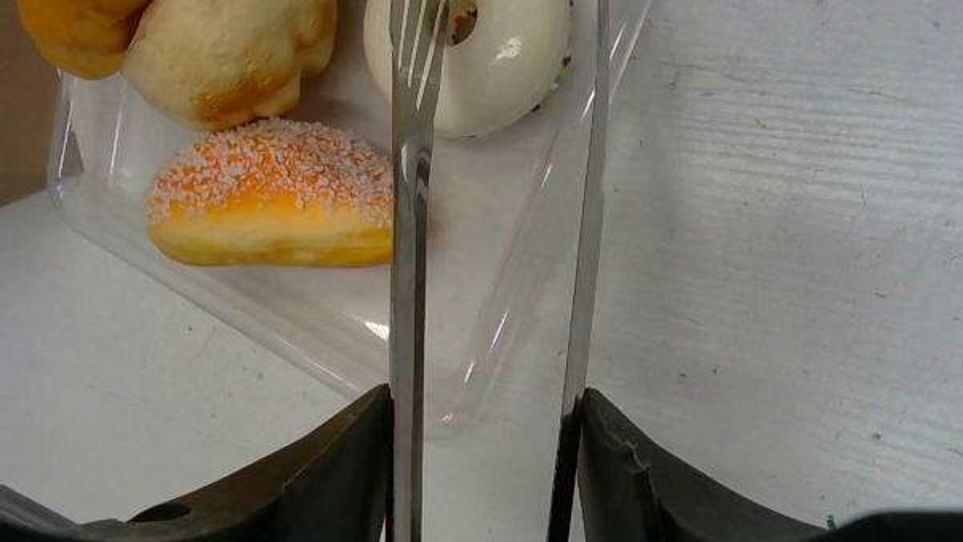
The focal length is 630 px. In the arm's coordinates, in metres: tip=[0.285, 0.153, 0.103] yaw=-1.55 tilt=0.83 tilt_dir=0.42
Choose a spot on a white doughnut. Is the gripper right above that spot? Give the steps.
White doughnut: at (480, 23)
Spot straight below the gripper: (588, 349)
Gap right in the picture ~ -0.026 m
Gap up in the picture ~ 0.105 m
Picture right, in the arm's axes = (cos(yaw), sin(yaw)) = (cos(-1.55), sin(-1.55)) = (0.021, -1.000)
Picture up, in the arm's axes = (-sin(yaw), cos(yaw)) = (1.000, 0.021)
Move = gap right * picture right + gap up * picture up = -0.026 * (0.021, -1.000) + 0.105 * (1.000, 0.021) = (0.104, 0.028) m
New position = tip + move = (0.285, 0.153) + (0.104, 0.028) = (0.389, 0.181) m
Distance to move = sqrt(0.104**2 + 0.028**2) = 0.108 m
Lined up (within 0.02 m)? 0.108 >= 0.02, so no
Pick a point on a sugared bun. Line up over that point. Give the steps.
Sugared bun: at (272, 197)
Spot straight below the gripper: (588, 349)
Gap right in the picture ~ -0.089 m
Gap up in the picture ~ 0.052 m
Picture right, in the arm's axes = (cos(yaw), sin(yaw)) = (cos(-1.55), sin(-1.55)) = (0.021, -1.000)
Picture up, in the arm's axes = (-sin(yaw), cos(yaw)) = (1.000, 0.021)
Move = gap right * picture right + gap up * picture up = -0.089 * (0.021, -1.000) + 0.052 * (1.000, 0.021) = (0.050, 0.090) m
New position = tip + move = (0.285, 0.153) + (0.050, 0.090) = (0.335, 0.243) m
Distance to move = sqrt(0.050**2 + 0.090**2) = 0.103 m
Lined up before the move (within 0.02 m)? 0.103 >= 0.02, so no
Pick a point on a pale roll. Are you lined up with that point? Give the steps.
Pale roll: at (224, 29)
Spot straight below the gripper: (588, 349)
Gap right in the picture ~ -0.094 m
Gap up in the picture ~ 0.101 m
Picture right, in the arm's axes = (cos(yaw), sin(yaw)) = (cos(-1.55), sin(-1.55)) = (0.021, -1.000)
Picture up, in the arm's axes = (-sin(yaw), cos(yaw)) = (1.000, 0.021)
Move = gap right * picture right + gap up * picture up = -0.094 * (0.021, -1.000) + 0.101 * (1.000, 0.021) = (0.099, 0.096) m
New position = tip + move = (0.285, 0.153) + (0.099, 0.096) = (0.384, 0.249) m
Distance to move = sqrt(0.099**2 + 0.096**2) = 0.138 m
Lined up (within 0.02 m)? 0.138 >= 0.02, so no
